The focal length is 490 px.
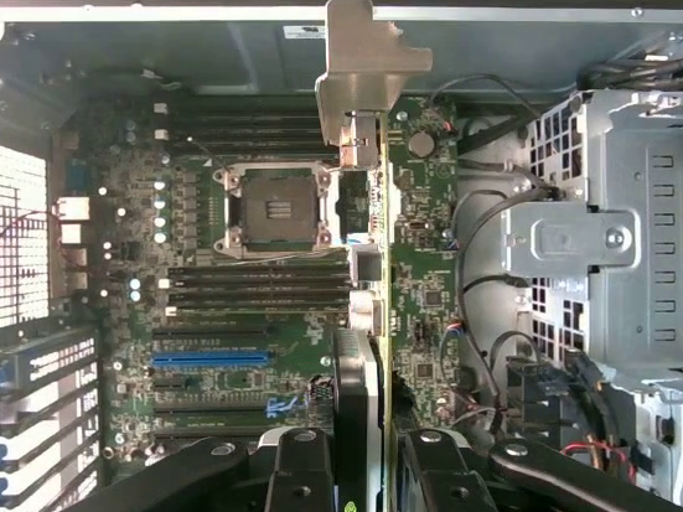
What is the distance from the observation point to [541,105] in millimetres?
387

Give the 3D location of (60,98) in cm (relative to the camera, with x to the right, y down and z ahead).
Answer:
(-18.3, -10.3, 31.3)

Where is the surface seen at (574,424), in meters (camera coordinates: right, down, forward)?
(0.153, 0.111, 0.320)

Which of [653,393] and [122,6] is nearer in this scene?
[122,6]

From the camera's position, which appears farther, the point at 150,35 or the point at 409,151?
the point at 409,151

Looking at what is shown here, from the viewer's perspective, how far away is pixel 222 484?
92 mm

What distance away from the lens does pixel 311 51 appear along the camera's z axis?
0.306 meters

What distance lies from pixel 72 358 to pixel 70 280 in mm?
62

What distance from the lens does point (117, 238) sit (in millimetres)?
381

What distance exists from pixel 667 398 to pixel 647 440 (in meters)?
0.073

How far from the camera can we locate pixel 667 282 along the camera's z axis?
0.319 meters

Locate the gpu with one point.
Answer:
(363,310)

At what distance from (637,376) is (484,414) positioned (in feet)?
0.403

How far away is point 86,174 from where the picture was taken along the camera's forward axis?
0.377 m

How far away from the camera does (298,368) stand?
1.277ft

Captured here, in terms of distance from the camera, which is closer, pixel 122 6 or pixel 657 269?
pixel 122 6

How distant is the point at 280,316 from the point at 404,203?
0.133 meters

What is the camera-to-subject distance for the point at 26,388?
0.286 meters
